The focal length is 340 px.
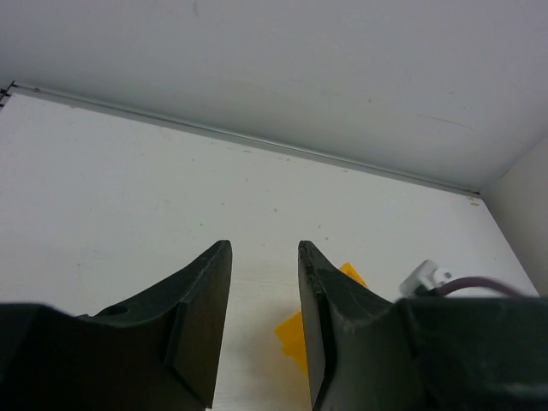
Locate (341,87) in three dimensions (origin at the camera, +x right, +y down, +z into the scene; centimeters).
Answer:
(12.8, -24.2, 66.0)

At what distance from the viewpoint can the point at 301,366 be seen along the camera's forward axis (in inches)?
17.16

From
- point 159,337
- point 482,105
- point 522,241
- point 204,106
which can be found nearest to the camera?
point 159,337

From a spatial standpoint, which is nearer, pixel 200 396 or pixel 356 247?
pixel 200 396

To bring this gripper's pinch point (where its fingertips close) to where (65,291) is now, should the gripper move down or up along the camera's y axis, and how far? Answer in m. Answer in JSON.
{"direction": "down", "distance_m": 0.080}

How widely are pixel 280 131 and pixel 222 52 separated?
20.2 cm

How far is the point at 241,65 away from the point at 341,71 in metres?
0.189

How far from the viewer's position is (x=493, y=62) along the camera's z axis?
0.650m

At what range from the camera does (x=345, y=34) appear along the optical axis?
58.5cm

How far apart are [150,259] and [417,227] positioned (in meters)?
0.533

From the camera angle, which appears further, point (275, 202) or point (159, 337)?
point (275, 202)

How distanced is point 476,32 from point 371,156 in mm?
309

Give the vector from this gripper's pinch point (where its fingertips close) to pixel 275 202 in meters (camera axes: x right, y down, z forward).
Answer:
(0.004, -0.030, 0.454)

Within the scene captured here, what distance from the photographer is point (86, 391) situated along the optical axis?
0.043 metres

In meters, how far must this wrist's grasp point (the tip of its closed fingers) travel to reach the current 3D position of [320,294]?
0.067

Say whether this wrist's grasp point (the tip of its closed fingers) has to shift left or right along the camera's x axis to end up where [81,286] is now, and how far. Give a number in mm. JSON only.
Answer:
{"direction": "left", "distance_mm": 231}

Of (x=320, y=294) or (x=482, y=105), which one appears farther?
(x=482, y=105)

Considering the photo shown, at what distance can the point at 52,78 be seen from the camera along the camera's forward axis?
0.586 m

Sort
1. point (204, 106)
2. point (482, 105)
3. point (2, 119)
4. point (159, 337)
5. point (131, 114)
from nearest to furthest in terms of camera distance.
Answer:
point (159, 337) → point (2, 119) → point (131, 114) → point (204, 106) → point (482, 105)

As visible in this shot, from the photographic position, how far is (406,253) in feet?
2.117

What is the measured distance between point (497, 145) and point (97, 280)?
898mm

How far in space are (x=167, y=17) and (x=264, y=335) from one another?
51.4 centimetres

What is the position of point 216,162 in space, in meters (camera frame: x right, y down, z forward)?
(-0.110, -0.088, 0.614)

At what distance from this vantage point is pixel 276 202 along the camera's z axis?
60.6cm

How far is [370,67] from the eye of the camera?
63.4cm

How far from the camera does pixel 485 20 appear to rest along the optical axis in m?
0.590

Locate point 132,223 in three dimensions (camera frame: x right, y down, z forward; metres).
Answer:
(-0.207, 0.020, 0.479)
